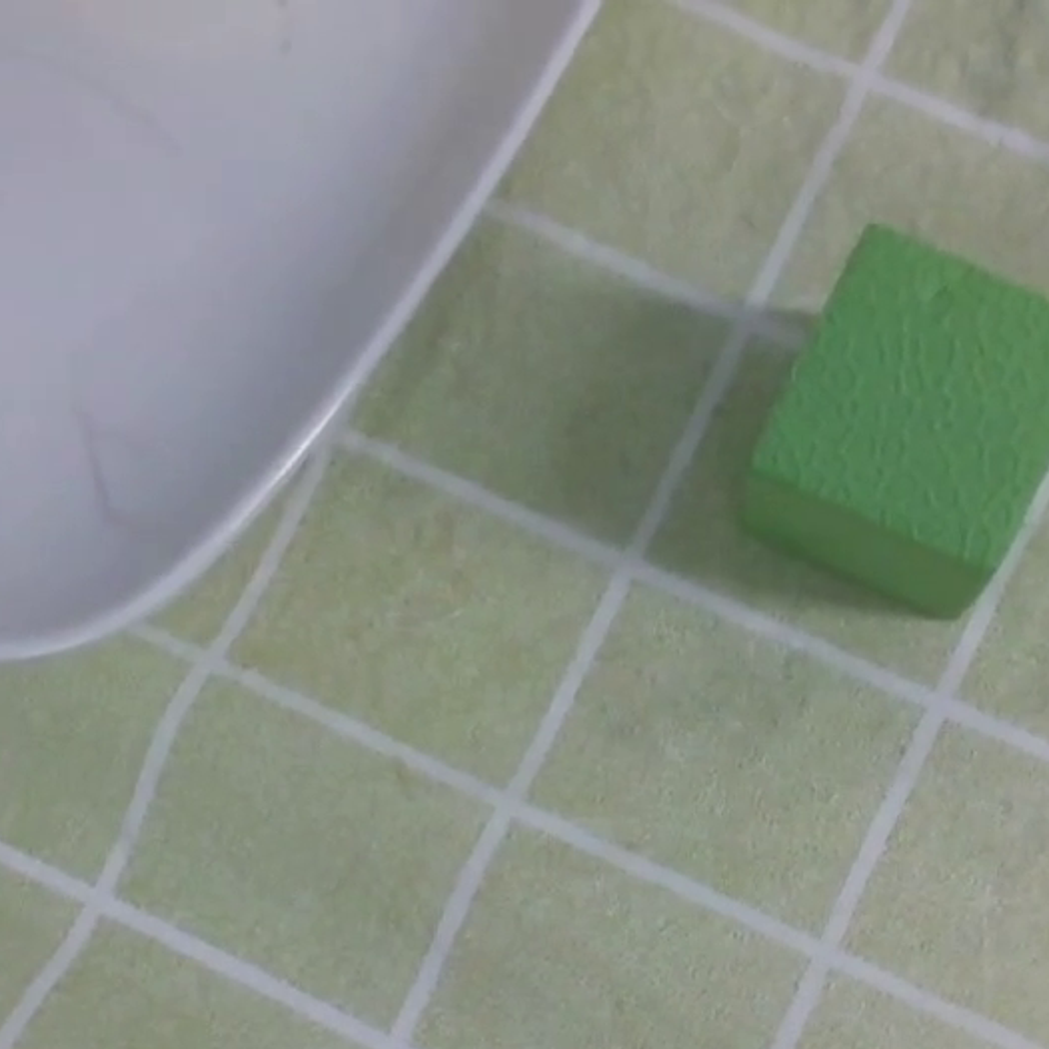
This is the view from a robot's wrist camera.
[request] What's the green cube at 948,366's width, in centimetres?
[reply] Approx. 3.4 cm
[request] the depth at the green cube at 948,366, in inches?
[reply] Approx. 9.0 in
